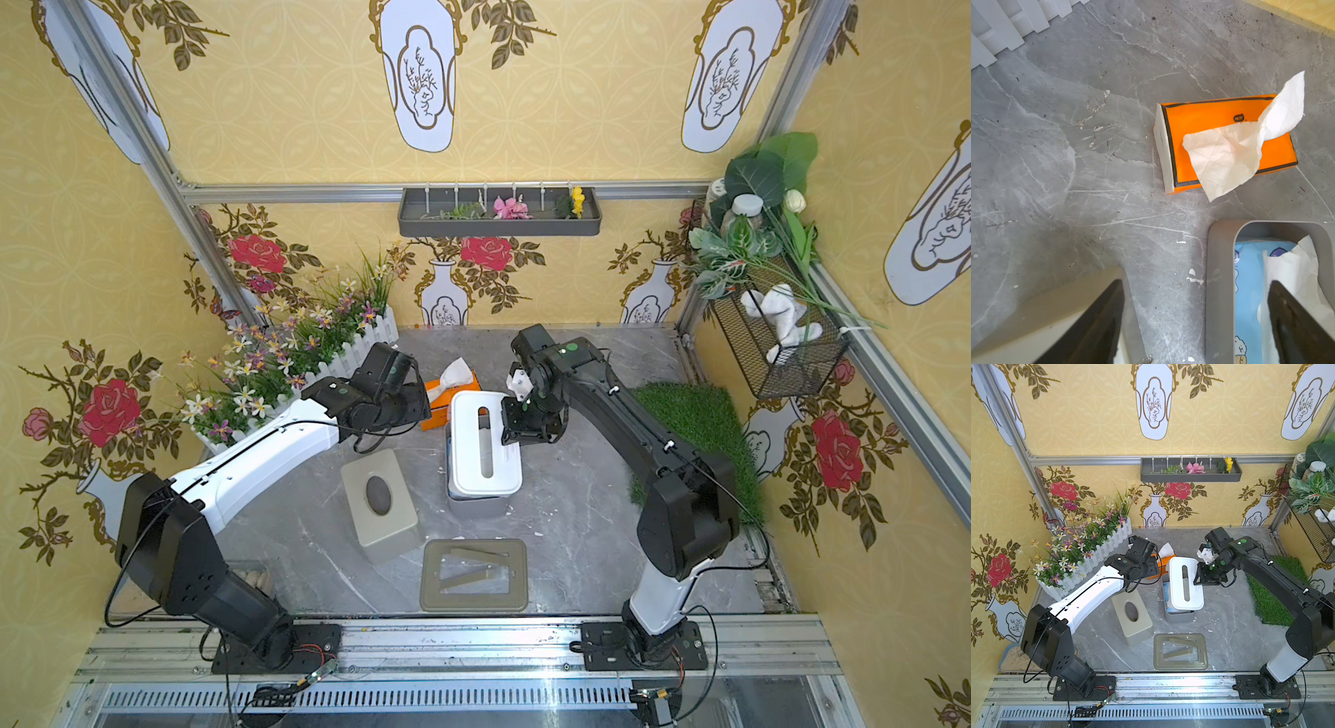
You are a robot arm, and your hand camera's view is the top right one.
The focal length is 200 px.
the white tissue sheet located at (1228, 157) or the blue plastic tissue pack located at (1248, 283) nearer to camera
Answer:
the white tissue sheet
how far is it the orange tissue pack located at (1200, 120) to the white tissue sheet located at (1228, 157)
Use centimeters.
Answer:
5.0 cm
the depth at the orange tissue pack located at (1200, 120), in centimeters?
Answer:
19.9 cm
Depth estimate for the grey plastic tissue box located at (1218, 283), please. Use centimeters.
Answer:
21.8 cm
What distance is the surface at (1313, 286) from the camera at, in centimeters?
Answer:
19.2 cm
Which of the two, the surface at (1162, 67) or the surface at (1012, 346), is further from the camera?
Answer:
the surface at (1162, 67)
What distance separates the surface at (1163, 97) from the camera, in centimeters?
Answer:
29.0 cm
What is the depth value of the surface at (1205, 318), in centimeters?
Answer:
25.7 cm
